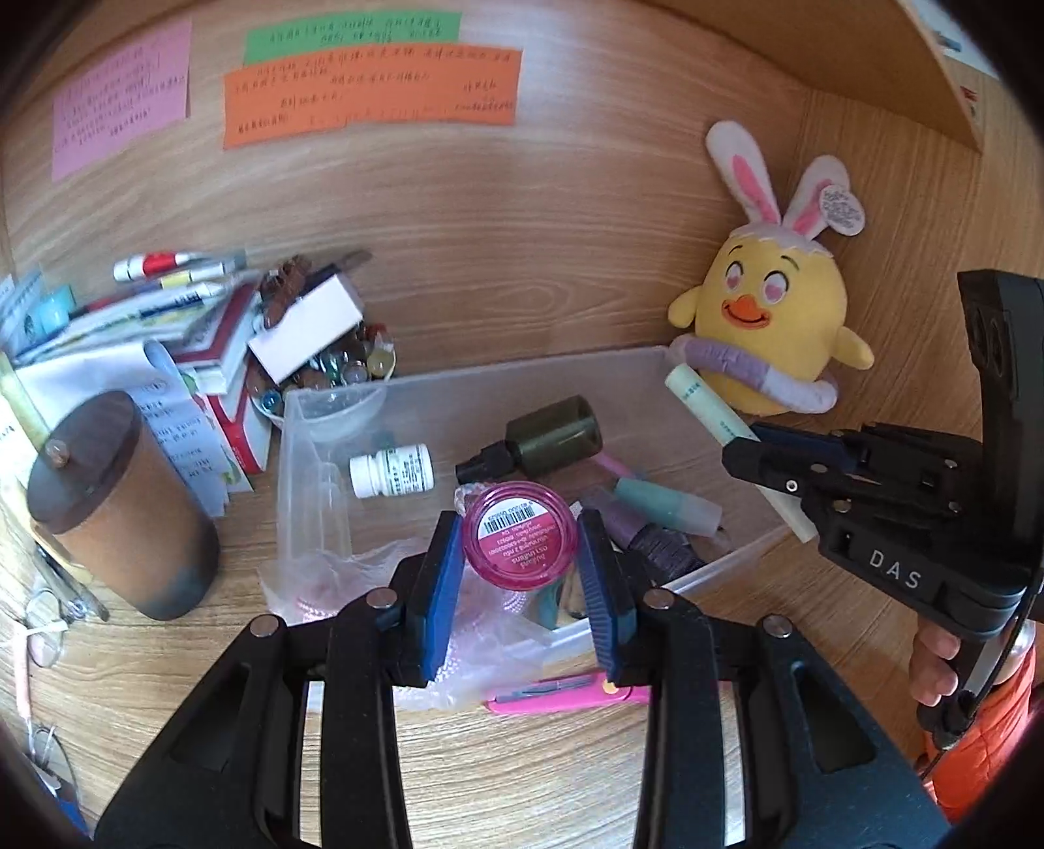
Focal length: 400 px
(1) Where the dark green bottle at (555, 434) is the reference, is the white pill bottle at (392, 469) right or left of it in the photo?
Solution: left
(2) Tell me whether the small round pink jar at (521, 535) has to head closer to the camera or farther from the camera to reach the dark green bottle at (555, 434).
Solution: farther
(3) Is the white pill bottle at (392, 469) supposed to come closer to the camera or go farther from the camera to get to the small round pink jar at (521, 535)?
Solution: closer
